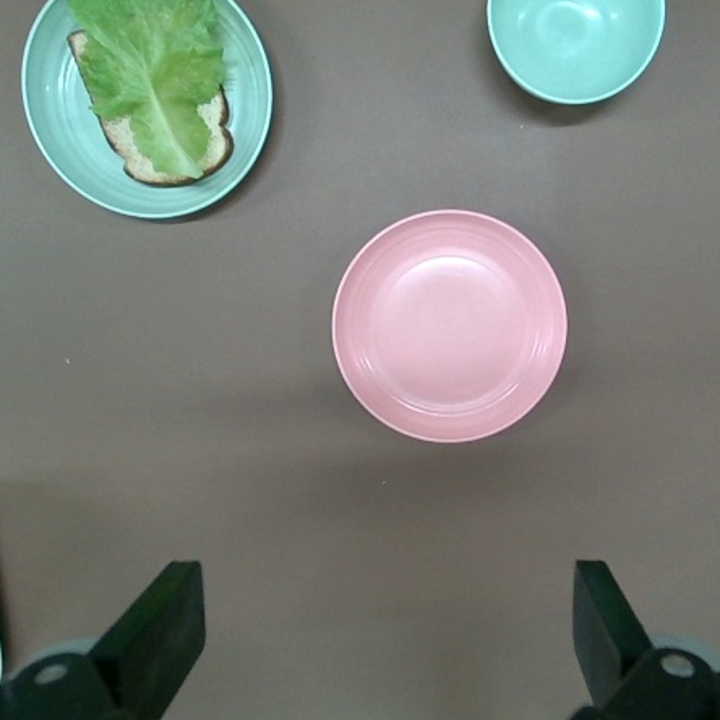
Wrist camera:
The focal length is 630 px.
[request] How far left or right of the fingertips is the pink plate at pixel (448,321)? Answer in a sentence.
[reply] That's 2.6 cm to the right.
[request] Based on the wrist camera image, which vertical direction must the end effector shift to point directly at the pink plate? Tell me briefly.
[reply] Looks like up.
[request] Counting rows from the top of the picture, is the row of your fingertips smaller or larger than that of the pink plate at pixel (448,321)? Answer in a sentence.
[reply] The row number is larger for the fingertips.
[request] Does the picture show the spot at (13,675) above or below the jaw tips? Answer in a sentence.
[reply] In the picture, the spot at (13,675) is below the jaw tips.
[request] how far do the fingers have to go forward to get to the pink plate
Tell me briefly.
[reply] Estimated 39.5 cm.
